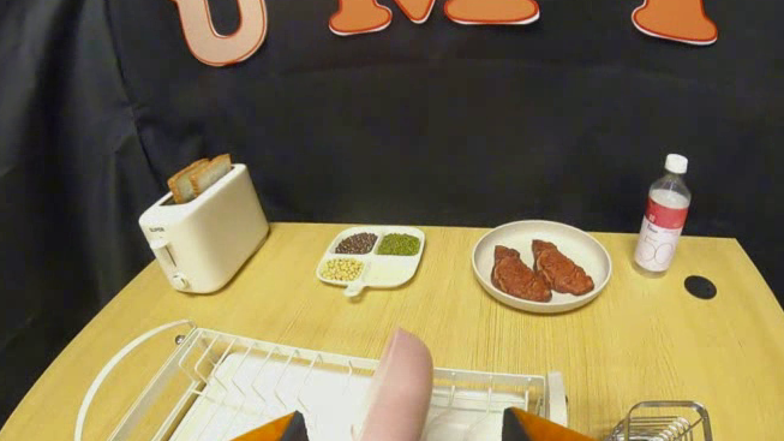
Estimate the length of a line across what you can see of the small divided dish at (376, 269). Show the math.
True size ~ 16.0 cm
Edge pixels: (319, 263), (421, 257)
Size in the image = sqrt((421 - 319)**2 + (263 - 257)**2) = 102 px
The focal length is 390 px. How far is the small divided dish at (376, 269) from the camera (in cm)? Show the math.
Depth = focal length * true size / size in the image = 390 * 16.0 / 102 = 61.2 cm
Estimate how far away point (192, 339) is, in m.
0.39
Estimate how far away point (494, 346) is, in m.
0.43
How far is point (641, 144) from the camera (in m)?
0.54
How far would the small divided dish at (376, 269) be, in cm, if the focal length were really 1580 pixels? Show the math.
Depth = focal length * true size / size in the image = 1580 * 16.0 / 102 = 247.8 cm
